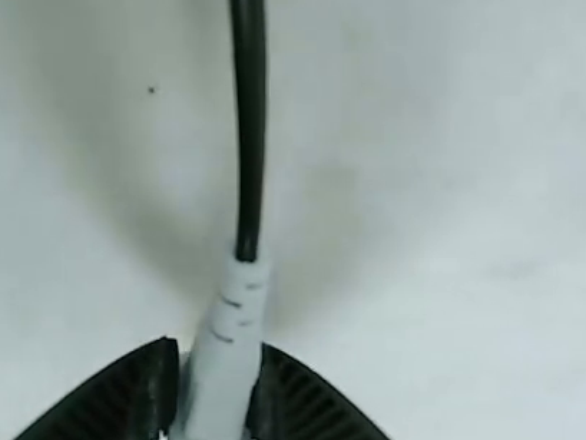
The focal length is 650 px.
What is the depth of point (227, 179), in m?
0.11
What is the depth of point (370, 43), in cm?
8.8
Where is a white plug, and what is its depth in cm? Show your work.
Pixel: (207, 439)
Opposite edges: (185, 369), (257, 379)
Size in pixels = √((257 - 185)² + (379 - 369)²) = 73 px
Physical size ≈ 1.4 cm
Depth = focal length · physical size / size in pixels = 650 · 1.4 / 73 = 12.5 cm
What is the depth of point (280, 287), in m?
0.12
